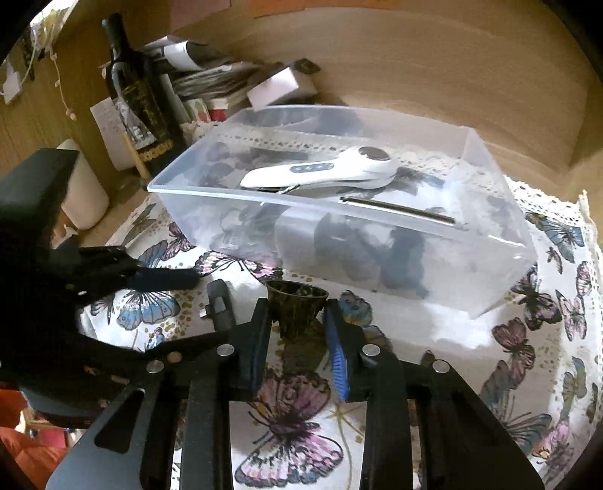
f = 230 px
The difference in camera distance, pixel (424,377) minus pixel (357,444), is -3.3 centimetres.
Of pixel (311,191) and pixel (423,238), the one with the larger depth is pixel (311,191).
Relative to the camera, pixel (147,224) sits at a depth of 24.0 centimetres.
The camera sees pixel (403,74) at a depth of 21.7 centimetres.
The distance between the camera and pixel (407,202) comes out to 20.5 centimetres.
